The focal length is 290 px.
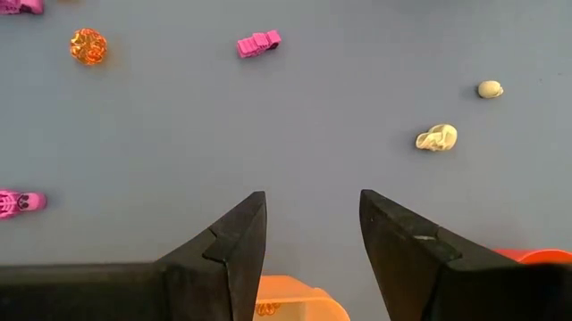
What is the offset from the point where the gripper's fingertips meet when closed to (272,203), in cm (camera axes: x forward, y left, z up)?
(10.9, 2.0, -1.5)

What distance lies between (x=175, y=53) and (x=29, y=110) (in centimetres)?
10.4

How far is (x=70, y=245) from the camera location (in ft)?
0.62

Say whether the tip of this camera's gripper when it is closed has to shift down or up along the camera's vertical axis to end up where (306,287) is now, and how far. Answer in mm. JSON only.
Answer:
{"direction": "down", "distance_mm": 63}

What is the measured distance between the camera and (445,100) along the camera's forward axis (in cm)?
26.0

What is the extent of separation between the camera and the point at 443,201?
247mm

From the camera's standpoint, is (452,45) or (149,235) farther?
(452,45)

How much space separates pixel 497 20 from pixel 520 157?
13.7 centimetres

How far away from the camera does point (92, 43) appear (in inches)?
7.67

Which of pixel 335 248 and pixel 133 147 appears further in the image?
pixel 335 248

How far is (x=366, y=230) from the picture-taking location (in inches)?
3.87

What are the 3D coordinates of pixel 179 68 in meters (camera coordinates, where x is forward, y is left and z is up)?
(0.217, 0.079, 0.069)

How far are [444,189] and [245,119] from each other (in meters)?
0.18

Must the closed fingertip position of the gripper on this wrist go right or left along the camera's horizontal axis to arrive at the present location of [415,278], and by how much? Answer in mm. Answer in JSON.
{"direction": "right", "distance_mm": 21}

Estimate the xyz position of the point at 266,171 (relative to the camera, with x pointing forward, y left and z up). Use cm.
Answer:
(22.1, 1.4, -0.9)

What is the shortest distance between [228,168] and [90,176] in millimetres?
93

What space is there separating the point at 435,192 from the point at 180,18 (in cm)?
25.1

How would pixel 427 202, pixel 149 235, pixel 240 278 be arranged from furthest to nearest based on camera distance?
pixel 427 202 > pixel 149 235 > pixel 240 278

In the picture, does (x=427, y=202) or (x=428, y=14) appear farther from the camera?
(x=428, y=14)

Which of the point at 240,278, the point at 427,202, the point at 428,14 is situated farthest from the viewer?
the point at 428,14

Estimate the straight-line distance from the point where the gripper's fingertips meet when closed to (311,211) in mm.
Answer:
117

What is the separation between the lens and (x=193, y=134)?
0.21 meters

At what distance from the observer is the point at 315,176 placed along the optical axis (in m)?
0.23

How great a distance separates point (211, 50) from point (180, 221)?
131mm

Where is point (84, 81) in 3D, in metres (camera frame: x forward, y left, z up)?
(0.203, 0.141, 0.055)

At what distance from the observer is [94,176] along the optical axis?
19.7cm

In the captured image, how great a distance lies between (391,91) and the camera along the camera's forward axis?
9.83 inches
